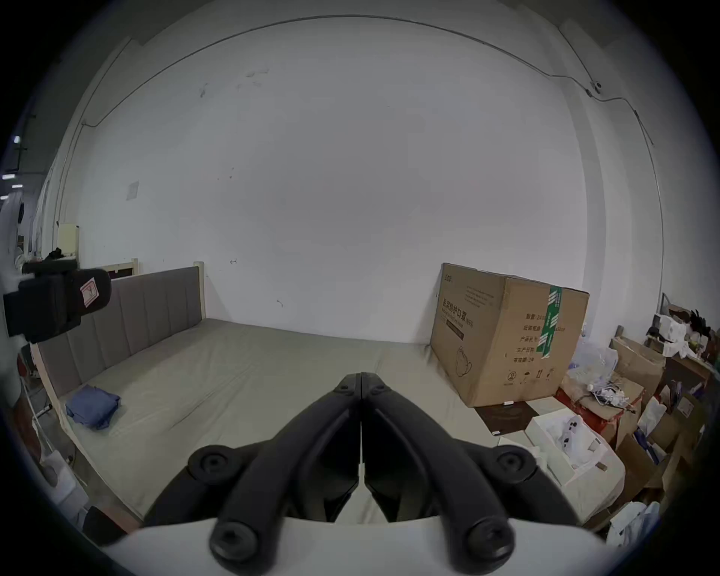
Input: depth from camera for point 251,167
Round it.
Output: Maybe 1.07 metres.
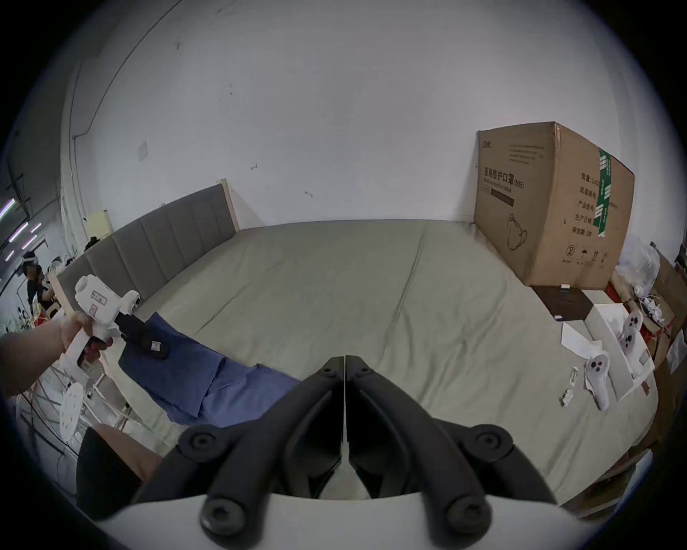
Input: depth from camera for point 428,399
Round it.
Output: Maybe 0.28 metres.
